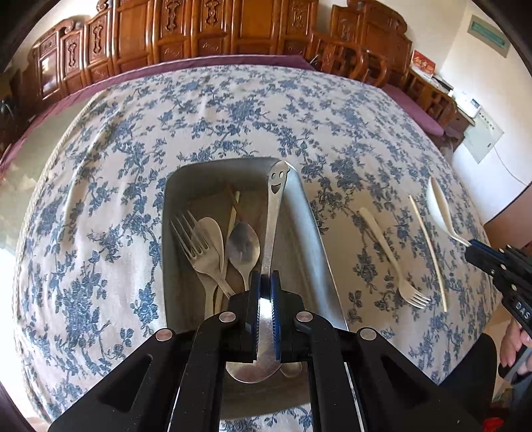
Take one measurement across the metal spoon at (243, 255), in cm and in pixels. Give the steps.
True span: about 3.0 cm
Edges: (225, 250), (257, 260)
Apparent span = sqrt((257 - 225)^2 + (260 - 250)^2) = 34 px
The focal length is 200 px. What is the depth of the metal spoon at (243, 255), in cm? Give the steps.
Distance = focal length * true span / apparent span = 200 * 3.0 / 34 = 17.6 cm
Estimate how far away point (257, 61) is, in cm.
77.3
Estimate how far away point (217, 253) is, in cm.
18.0
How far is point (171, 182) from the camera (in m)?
0.167
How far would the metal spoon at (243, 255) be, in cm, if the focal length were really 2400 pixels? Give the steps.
Distance = focal length * true span / apparent span = 2400 * 3.0 / 34 = 211.8 cm
